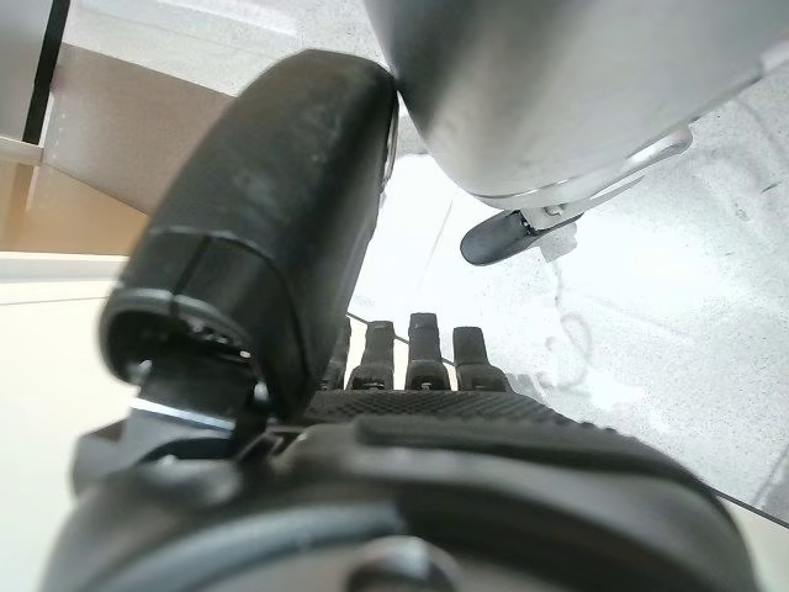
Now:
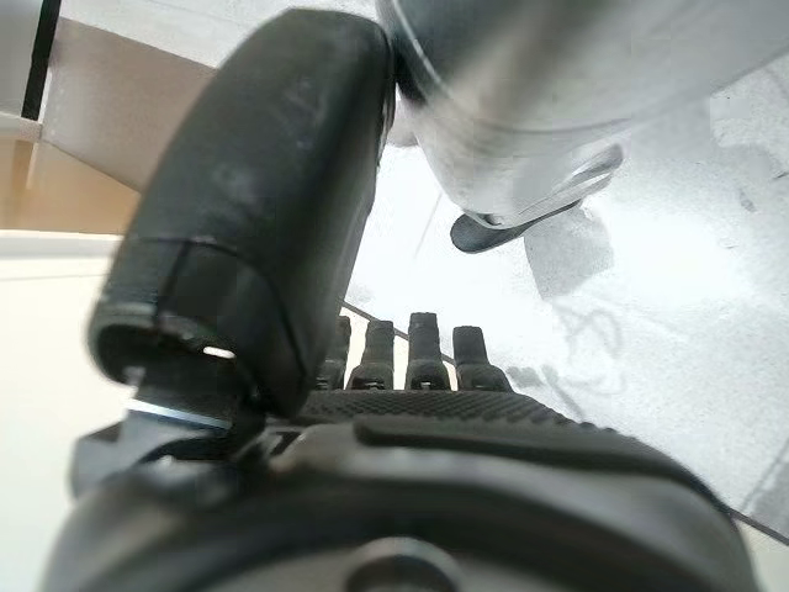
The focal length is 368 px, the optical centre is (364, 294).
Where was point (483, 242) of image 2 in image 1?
[493, 254]
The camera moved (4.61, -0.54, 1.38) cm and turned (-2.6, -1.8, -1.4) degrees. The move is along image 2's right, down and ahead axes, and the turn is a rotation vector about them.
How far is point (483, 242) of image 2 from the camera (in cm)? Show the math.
Same point in image 1: (493, 254)
Lens distortion: small
Corrected for the turn = (493, 254) rotated by (2.6, 1.8, 1.4) degrees = (508, 240)
Shift in x = 508 − 483 = 25 px
Pixels from centre = 508 − 364 = 144 px
Depth = (focal length × move right − pixels from centre × move ahead) ÷ shift = (368 × 4.61 − 144 × 1.38) ÷ 25 = (1696.48 − 198.72) ÷ 25 = 1497.76 ÷ 25 = 59.9 cm
